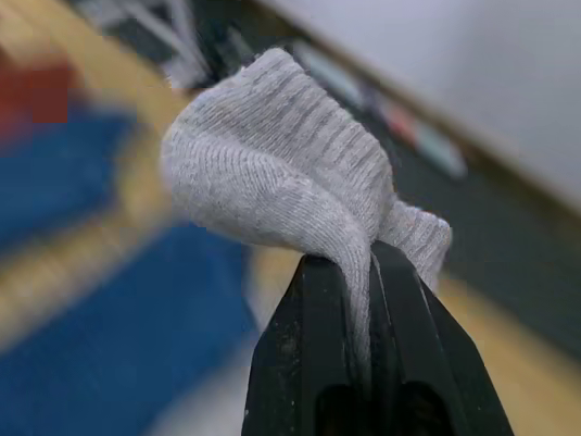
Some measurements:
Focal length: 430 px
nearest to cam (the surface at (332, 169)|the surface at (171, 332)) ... surface at (332, 169)
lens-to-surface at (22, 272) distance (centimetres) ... 24.1
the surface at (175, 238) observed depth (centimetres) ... 24.2
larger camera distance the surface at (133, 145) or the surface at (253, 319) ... surface at (133, 145)
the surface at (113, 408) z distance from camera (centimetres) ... 19.5
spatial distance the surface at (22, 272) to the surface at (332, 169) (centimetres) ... 21.6
